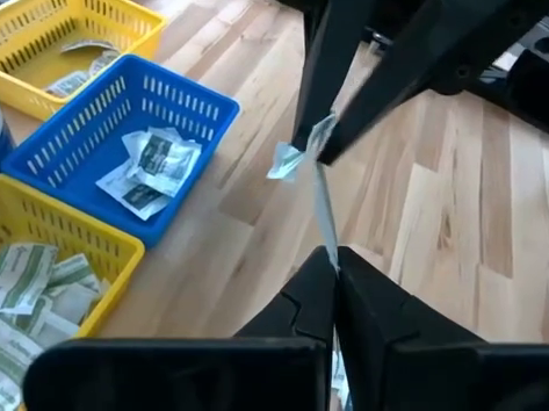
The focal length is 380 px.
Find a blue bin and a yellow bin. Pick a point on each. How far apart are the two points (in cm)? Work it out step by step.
Blue bin: pixel (139, 98), depth ≈ 35.8 cm
Yellow bin: pixel (17, 35), depth ≈ 34.2 cm
Gap in the image plane ≈ 11.9 cm
Depth gap = 35.8 - 34.2 = 1.6 cm
Distance = √(gap in the image plane² + depth gap²) = √(11.9² + 1.6²) = 12.0 cm
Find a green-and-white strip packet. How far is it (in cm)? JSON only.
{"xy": [5, 293], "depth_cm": 21.1}
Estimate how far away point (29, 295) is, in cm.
21.6
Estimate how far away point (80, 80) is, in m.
0.365
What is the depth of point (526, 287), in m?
0.389
